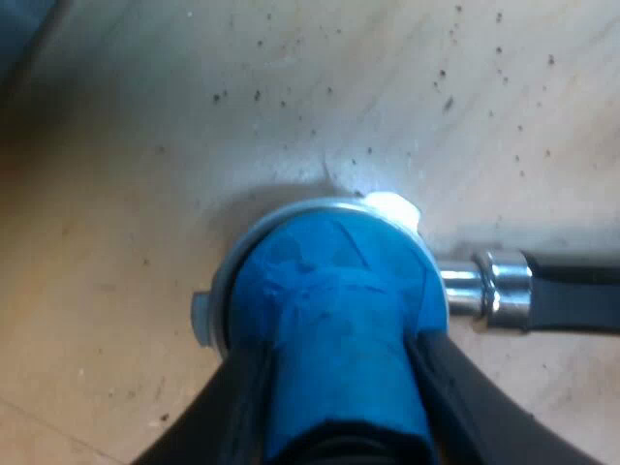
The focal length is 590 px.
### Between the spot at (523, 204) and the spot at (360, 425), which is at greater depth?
the spot at (523, 204)

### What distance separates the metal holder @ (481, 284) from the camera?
approximately 170 mm

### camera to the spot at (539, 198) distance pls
approximately 189 mm

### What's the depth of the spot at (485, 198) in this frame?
approximately 187 mm

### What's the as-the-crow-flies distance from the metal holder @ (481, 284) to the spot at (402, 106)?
approximately 59 mm

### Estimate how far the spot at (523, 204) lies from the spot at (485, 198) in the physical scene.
approximately 13 mm

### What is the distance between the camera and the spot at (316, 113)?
approximately 175 mm

